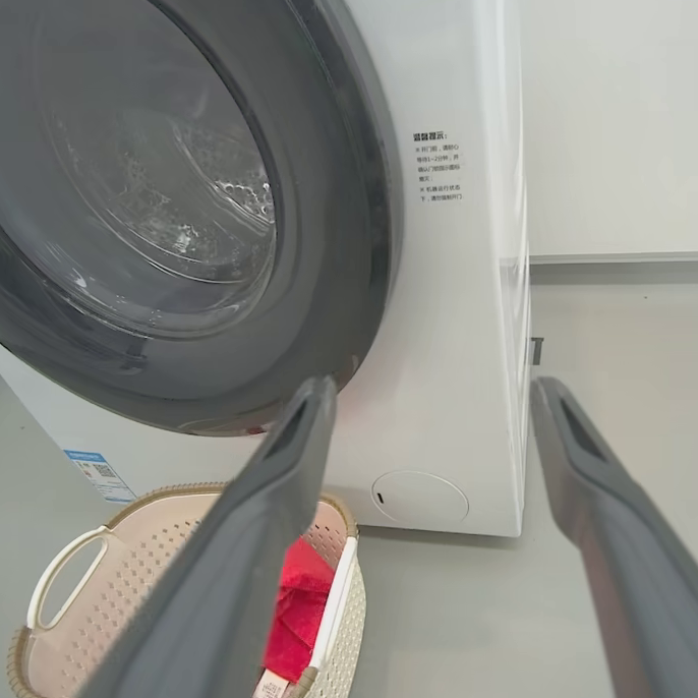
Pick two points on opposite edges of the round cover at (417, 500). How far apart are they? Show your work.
True span: about 10.5 cm
Edges: (374, 500), (467, 500)
Span in pixels = 467 - 374 = 93 px
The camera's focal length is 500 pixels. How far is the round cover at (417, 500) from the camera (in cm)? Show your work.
Depth = focal length * true span / span in pixels = 500 * 10.5 / 93 = 56.5 cm
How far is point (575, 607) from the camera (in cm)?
52.0
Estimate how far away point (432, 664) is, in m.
0.497
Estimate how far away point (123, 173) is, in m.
0.416
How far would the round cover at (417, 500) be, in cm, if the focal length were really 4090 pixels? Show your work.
Depth = focal length * true span / span in pixels = 4090 * 10.5 / 93 = 461.8 cm
